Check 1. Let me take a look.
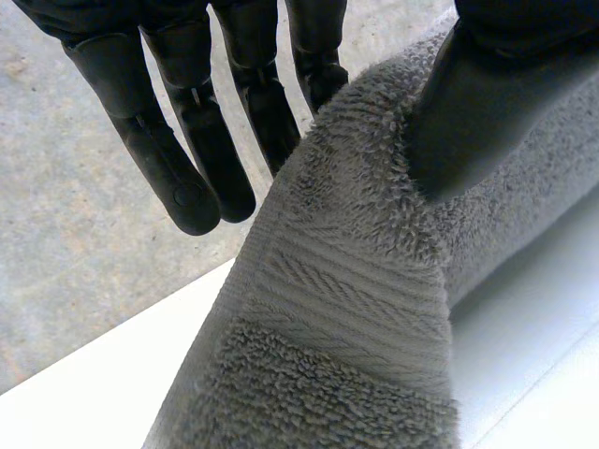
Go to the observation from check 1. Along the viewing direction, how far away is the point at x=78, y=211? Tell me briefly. Looks like 571 mm.
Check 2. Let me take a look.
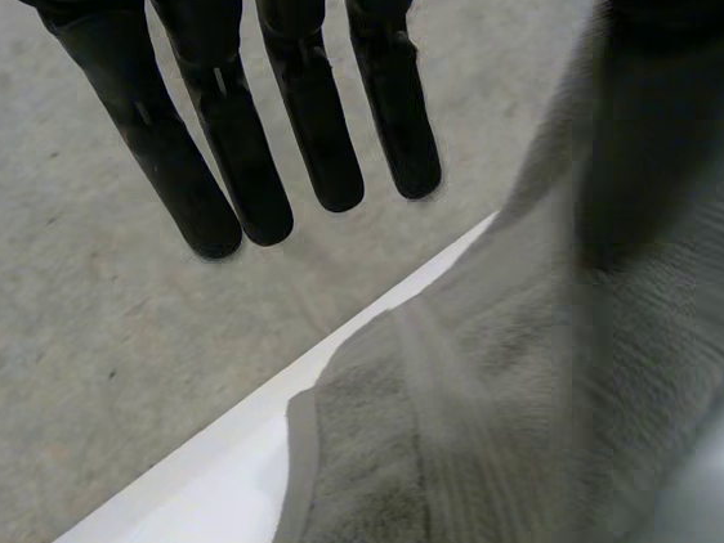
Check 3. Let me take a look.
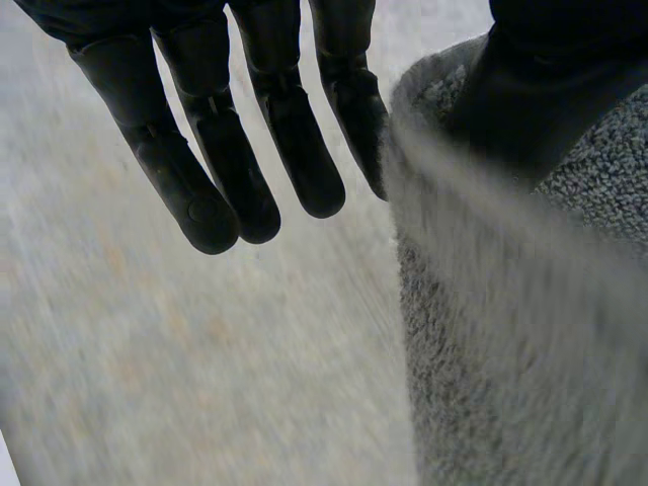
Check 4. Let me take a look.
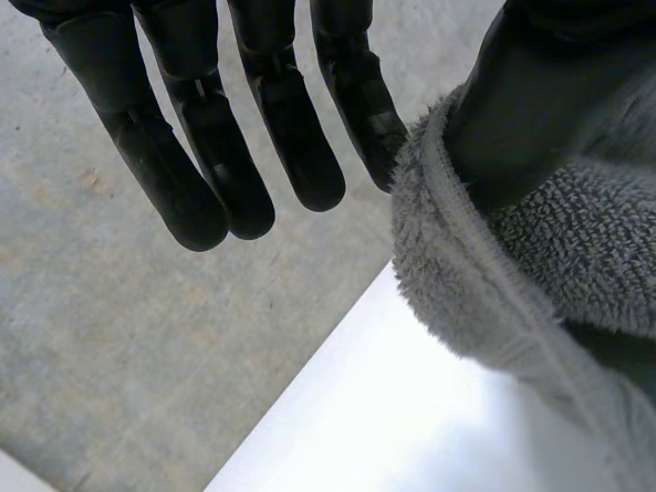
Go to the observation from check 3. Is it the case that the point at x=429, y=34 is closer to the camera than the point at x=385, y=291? No
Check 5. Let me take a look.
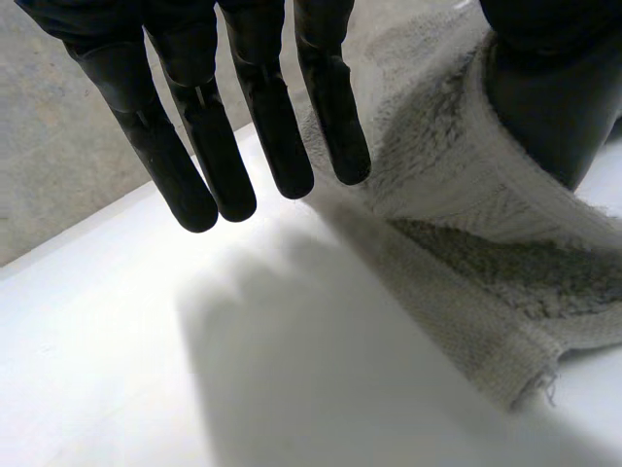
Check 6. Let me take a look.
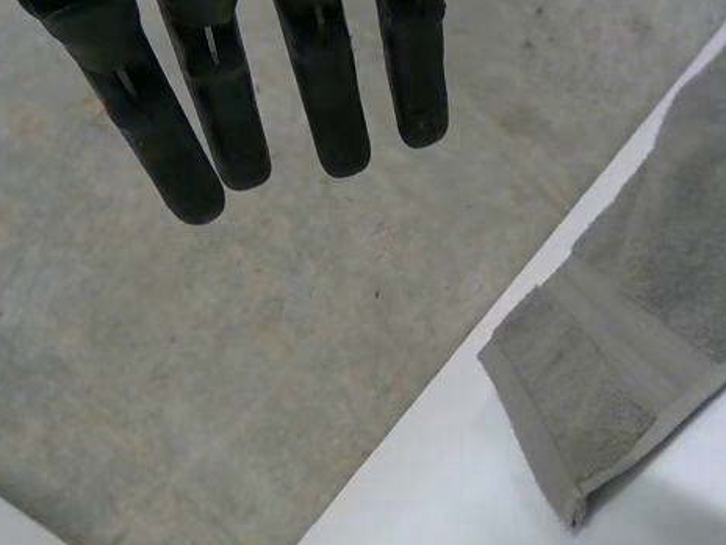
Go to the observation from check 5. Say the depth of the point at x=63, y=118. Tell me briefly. It's 556 mm away.
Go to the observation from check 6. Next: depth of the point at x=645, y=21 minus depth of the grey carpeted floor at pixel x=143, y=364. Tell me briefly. Roughly 91 mm farther from the camera.
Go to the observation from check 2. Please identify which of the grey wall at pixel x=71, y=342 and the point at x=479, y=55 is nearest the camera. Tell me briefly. The closer one is the grey wall at pixel x=71, y=342.
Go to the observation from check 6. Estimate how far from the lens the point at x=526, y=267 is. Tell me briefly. Looks like 639 mm.
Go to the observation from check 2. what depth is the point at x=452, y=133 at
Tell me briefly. Close to 698 mm.
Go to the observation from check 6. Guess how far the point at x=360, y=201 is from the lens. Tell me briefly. Its depth is about 622 mm.
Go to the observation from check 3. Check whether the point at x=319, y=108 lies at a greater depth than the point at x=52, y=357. Yes
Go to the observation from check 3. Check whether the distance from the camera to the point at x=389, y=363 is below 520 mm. No
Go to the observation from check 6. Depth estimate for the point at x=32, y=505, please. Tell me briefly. 568 mm from the camera.
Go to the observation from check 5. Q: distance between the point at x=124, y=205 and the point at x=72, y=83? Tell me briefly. I'd say 193 mm.
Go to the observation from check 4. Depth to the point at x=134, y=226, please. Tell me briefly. 609 mm.
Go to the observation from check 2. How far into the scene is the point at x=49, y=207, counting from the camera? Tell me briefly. I'd estimate 503 mm.
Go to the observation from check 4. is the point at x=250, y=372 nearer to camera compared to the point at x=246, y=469 No
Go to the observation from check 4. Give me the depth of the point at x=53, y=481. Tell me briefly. 556 mm from the camera.
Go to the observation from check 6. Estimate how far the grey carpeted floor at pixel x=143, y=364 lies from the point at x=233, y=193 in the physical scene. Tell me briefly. The distance is about 182 mm.
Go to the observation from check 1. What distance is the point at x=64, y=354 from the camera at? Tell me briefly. Maybe 581 mm.
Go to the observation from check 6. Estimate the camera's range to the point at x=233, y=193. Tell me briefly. Roughly 603 mm.
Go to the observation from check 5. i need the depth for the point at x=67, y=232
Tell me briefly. 575 mm.
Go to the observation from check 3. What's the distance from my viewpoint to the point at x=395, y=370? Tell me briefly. Roughly 678 mm from the viewpoint.
